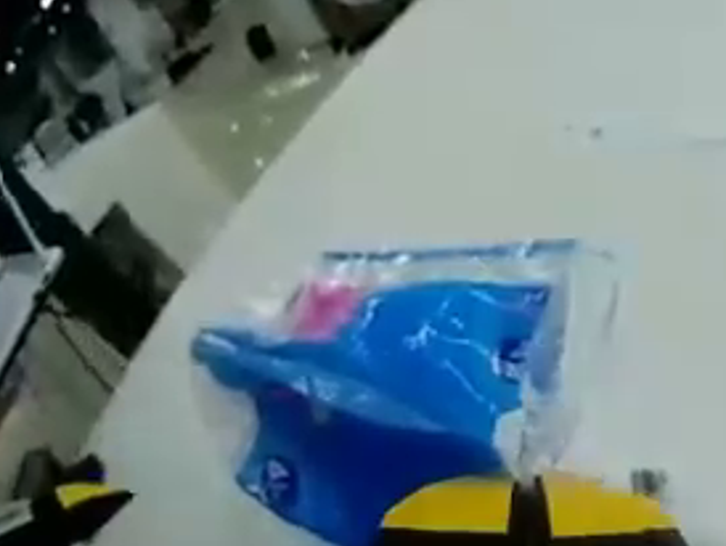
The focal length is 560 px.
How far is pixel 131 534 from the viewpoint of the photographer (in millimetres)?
460

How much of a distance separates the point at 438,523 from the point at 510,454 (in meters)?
0.02

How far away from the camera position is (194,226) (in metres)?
2.12

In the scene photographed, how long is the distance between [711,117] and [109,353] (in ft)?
6.27

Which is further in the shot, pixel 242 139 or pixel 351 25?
pixel 242 139

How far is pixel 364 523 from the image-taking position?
6.01 inches

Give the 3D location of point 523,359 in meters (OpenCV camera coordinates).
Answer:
(0.034, 0.019, 0.116)

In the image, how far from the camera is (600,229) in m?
0.37

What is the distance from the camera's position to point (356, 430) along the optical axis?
0.15 metres

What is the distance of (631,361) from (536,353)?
0.21 metres

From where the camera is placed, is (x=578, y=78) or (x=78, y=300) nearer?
(x=578, y=78)

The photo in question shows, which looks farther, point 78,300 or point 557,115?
point 78,300

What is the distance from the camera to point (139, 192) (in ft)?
6.49

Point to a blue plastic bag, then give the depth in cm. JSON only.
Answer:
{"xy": [398, 385], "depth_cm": 12.9}

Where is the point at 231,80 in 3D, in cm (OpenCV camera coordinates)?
(-134.1, -178.0, 513.1)

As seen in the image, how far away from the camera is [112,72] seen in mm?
5169

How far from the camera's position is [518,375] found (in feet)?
0.37

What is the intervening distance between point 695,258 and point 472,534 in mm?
289
